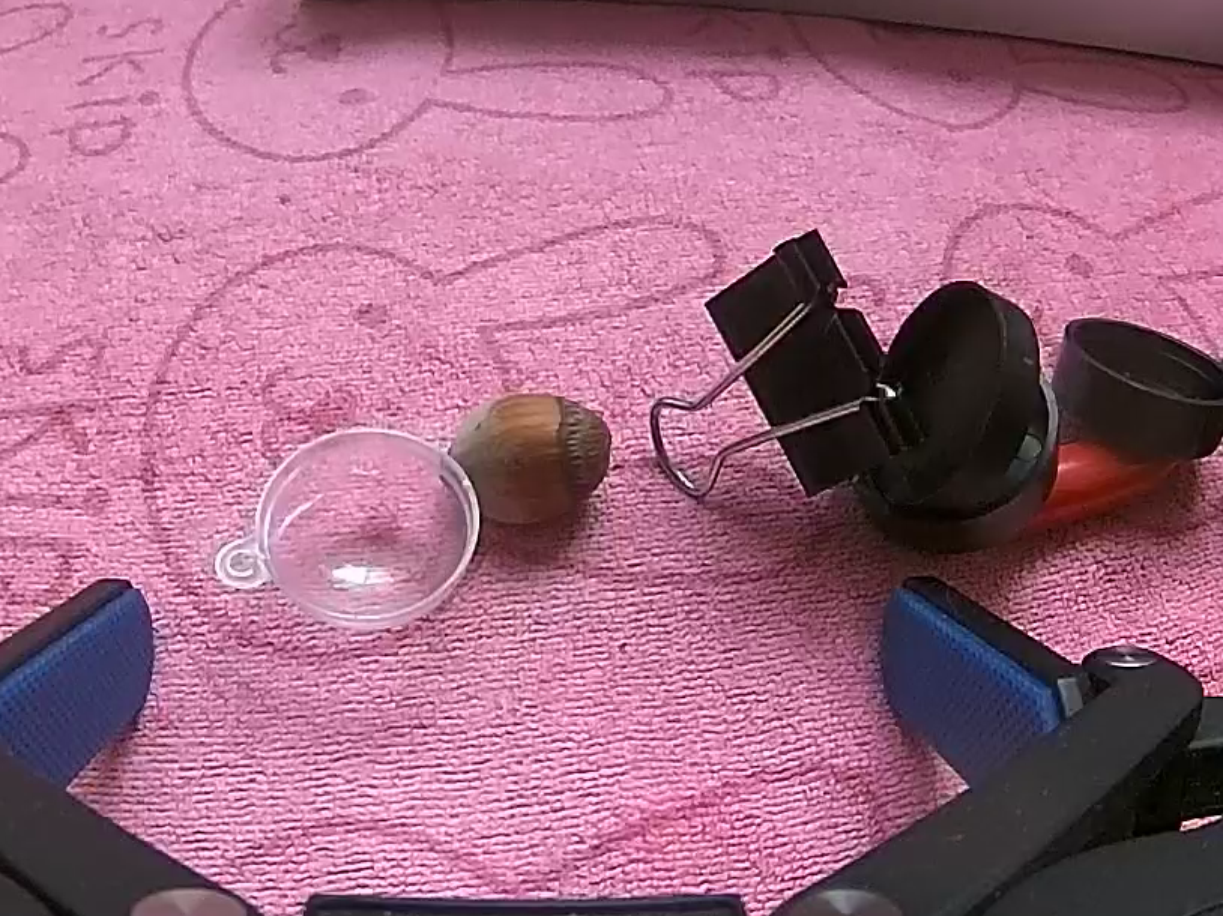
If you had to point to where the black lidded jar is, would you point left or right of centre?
right
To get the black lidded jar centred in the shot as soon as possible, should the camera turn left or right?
right
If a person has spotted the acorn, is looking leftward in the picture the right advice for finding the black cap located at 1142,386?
no
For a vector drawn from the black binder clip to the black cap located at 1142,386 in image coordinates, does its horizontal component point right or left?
right
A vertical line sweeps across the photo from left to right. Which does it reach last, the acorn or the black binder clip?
the black binder clip
